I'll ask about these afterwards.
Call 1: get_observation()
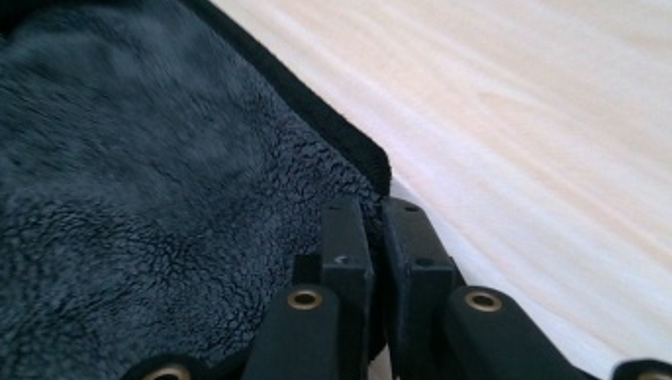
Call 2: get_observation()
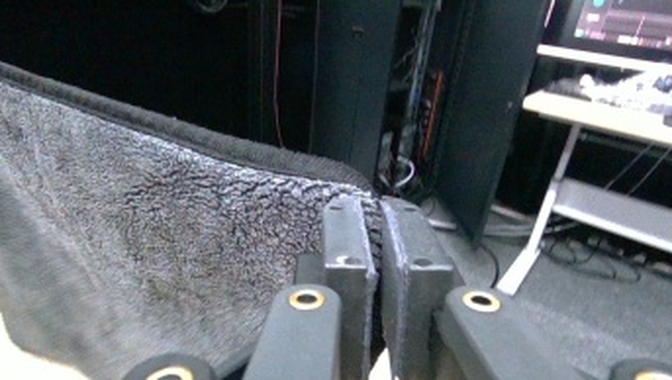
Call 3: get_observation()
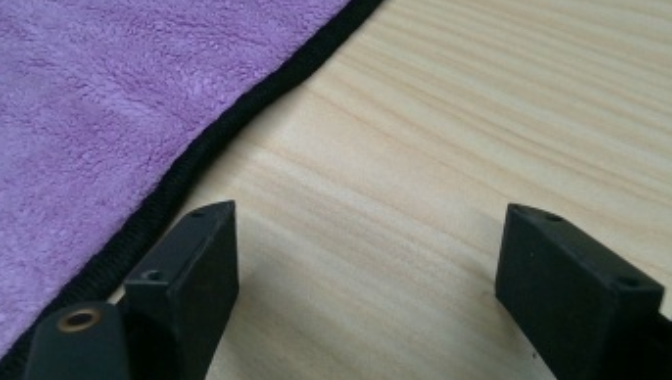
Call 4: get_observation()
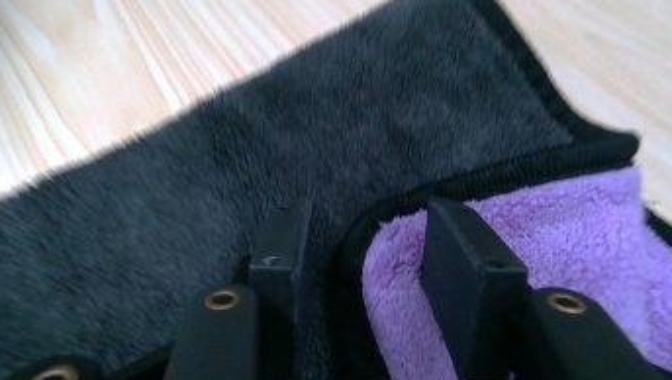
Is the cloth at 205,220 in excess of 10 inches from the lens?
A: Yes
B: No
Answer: B
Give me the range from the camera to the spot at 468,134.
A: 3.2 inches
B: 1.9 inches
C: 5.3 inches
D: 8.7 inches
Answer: C
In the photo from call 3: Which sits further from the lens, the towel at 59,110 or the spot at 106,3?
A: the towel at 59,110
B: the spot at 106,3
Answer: B
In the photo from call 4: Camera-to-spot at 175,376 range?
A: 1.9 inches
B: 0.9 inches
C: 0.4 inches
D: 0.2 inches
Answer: A
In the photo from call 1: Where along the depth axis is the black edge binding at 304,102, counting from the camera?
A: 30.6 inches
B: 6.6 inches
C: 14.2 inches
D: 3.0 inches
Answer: B
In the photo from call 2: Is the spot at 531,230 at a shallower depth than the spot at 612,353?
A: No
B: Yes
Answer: A
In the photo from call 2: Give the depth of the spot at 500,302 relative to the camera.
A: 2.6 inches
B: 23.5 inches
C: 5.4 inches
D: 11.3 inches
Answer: A
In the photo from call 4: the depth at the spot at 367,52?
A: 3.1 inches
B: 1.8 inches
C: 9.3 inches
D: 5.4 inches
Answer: D
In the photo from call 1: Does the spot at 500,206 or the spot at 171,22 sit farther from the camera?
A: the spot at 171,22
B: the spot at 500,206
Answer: A
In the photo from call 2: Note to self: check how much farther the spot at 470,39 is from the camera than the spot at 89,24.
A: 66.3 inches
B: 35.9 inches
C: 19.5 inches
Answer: B
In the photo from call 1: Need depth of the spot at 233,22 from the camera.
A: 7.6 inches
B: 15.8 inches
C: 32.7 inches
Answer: A
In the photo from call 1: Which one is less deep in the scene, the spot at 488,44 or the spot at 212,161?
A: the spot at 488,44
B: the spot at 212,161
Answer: B
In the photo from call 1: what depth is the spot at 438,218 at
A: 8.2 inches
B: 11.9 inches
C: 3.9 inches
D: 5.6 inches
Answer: D
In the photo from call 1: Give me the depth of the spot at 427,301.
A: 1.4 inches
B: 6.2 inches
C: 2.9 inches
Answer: C
